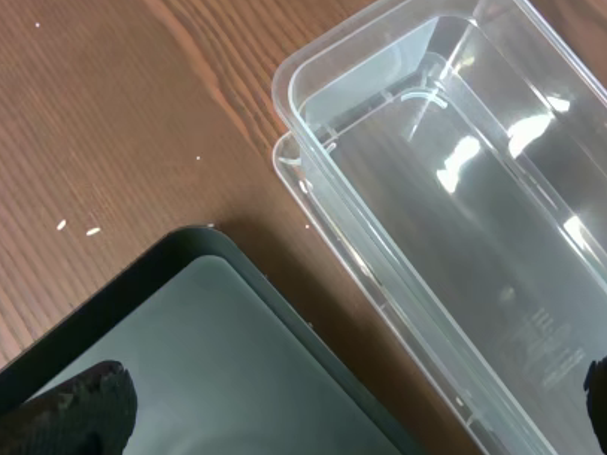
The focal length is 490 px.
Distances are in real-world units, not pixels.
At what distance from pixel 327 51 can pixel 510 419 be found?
180 mm

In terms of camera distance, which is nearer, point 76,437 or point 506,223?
point 76,437

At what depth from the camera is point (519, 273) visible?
29.9 cm

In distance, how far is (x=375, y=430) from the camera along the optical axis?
0.277 meters

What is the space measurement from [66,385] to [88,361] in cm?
22.0

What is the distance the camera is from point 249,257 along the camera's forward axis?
0.298 metres

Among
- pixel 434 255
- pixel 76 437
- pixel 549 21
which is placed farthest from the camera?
pixel 549 21

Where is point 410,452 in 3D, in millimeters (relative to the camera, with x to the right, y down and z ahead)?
(60, 126, 269)

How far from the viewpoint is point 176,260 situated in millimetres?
288

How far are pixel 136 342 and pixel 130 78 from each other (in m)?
0.166

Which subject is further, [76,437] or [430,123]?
[430,123]

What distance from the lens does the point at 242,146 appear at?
1.029 feet

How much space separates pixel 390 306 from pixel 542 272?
10.4 cm

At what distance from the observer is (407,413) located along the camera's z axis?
27.9cm

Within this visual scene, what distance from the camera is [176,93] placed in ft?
1.052

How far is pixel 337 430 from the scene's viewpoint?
0.276m

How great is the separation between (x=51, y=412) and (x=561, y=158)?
32.8 cm

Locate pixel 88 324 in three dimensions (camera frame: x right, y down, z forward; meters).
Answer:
(-0.115, 0.052, 0.277)

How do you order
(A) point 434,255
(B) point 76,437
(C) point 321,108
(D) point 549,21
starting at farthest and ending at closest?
1. (D) point 549,21
2. (A) point 434,255
3. (C) point 321,108
4. (B) point 76,437

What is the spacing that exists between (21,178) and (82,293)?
81mm

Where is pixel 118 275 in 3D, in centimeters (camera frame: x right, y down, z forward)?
(-9.9, 2.6, 27.4)

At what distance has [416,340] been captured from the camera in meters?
0.285

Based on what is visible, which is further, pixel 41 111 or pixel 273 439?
pixel 41 111
